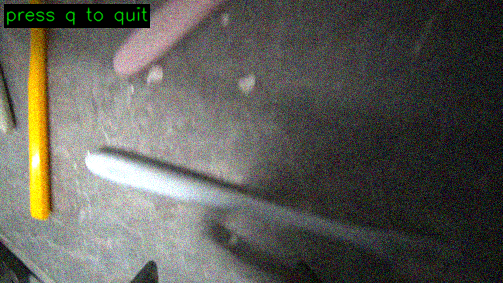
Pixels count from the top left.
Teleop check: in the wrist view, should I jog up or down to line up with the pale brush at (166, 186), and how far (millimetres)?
Jog 18 millimetres up.
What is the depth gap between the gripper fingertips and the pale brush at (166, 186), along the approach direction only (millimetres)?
Roughly 34 millimetres.
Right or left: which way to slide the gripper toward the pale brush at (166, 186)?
Should be left.
